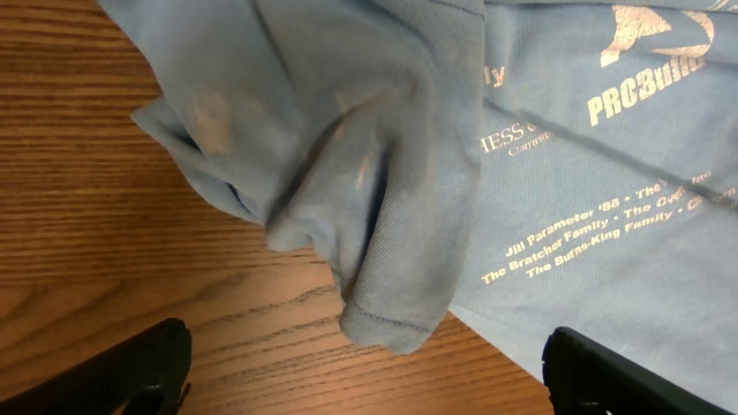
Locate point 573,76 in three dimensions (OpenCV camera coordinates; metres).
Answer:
(0.084, -0.055, 0.155)

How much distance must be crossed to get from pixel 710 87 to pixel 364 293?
0.593ft

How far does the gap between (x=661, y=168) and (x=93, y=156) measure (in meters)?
0.245

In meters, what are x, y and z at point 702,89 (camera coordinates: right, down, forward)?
(0.150, -0.054, 0.167)

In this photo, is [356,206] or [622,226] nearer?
[356,206]

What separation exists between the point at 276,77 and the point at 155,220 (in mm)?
79

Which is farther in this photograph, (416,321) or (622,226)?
(622,226)

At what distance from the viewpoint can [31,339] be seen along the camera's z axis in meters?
0.159

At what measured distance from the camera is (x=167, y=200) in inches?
5.85

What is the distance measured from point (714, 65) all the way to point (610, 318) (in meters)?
0.129

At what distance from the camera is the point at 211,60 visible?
12.1 centimetres

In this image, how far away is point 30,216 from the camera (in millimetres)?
142

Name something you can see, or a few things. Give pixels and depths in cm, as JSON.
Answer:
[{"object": "shirt", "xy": [381, 231], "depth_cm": 12.1}]

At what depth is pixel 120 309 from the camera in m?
0.162

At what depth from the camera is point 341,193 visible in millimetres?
121

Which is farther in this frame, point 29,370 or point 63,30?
point 29,370

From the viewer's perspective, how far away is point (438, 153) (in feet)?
0.419

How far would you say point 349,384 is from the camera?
0.198 m
